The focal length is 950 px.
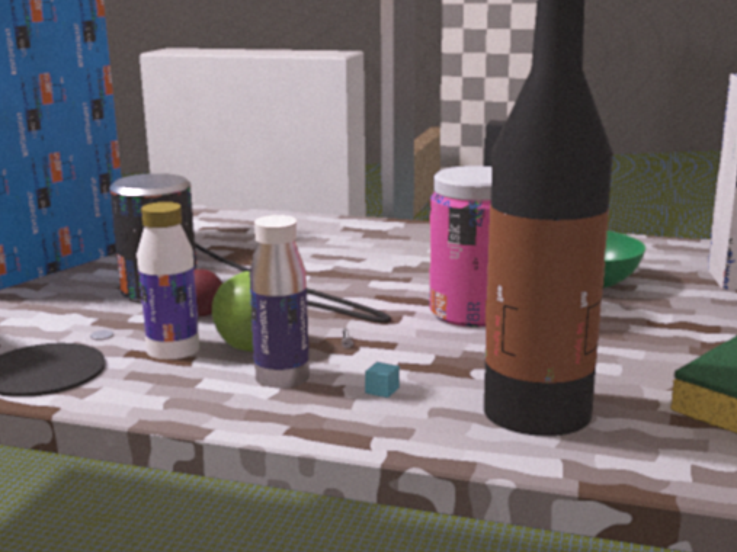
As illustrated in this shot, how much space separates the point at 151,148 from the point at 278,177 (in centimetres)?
30.3

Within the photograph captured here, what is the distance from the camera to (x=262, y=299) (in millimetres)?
691

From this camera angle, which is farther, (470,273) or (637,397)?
(470,273)

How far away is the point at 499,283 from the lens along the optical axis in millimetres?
621

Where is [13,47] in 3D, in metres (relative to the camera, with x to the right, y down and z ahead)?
(-0.334, -0.216, 0.895)

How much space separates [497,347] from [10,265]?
1.754ft

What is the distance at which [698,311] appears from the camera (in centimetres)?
85.5

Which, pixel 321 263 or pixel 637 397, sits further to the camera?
pixel 321 263

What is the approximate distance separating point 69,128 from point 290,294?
1.317ft

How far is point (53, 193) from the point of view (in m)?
0.96

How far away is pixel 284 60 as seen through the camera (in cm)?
195.8

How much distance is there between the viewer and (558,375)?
0.62 metres

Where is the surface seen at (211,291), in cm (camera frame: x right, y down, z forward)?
(-13.8, 1.3, 83.4)

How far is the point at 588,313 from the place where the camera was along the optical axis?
61.6cm

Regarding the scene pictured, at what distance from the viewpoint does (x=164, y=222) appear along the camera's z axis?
736 millimetres

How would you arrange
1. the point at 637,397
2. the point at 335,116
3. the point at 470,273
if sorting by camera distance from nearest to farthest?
1. the point at 637,397
2. the point at 470,273
3. the point at 335,116

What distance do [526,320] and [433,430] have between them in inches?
3.99
